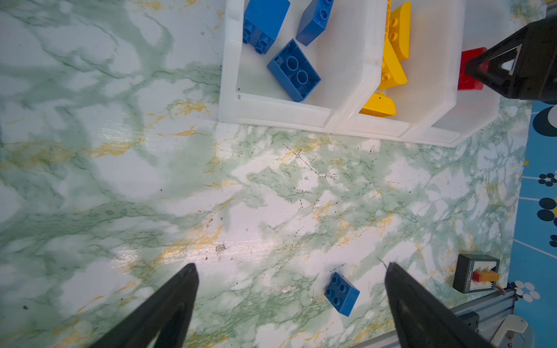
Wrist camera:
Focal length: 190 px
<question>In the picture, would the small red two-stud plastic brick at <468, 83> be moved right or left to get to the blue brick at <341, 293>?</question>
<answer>Left.</answer>
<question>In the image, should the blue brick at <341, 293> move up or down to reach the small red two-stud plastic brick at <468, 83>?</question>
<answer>Up.</answer>
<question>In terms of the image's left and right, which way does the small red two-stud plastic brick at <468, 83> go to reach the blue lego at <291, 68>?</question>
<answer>Left.</answer>
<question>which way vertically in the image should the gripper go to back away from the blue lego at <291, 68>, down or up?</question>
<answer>Down.</answer>
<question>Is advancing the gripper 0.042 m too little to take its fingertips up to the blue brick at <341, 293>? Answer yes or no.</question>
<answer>Yes.</answer>
